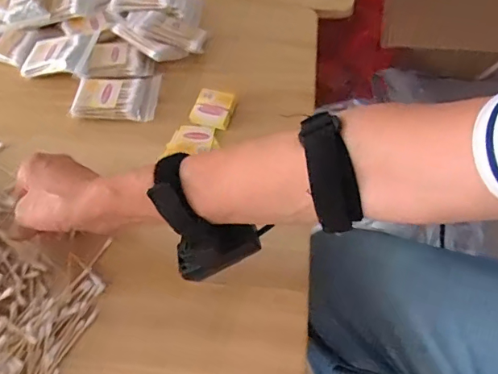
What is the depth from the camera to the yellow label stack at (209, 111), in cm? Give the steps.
Edge pixels: (193, 105), (232, 114)
Real size across the view ≈ 4.6 cm
Size in pixels = √((232 - 193)² + (114 - 105)²) = 40 px
Focal length ≈ 480 px
Depth = focal length × real size / size in pixels = 480 × 4.6 / 40 = 55.2 cm
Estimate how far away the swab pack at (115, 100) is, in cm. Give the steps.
Edge pixels: (73, 99), (158, 99)
Real size across the view ≈ 9.8 cm
Size in pixels = 158 - 73 = 85 px
Depth = focal length × real size / size in pixels = 480 × 9.8 / 85 = 55.3 cm
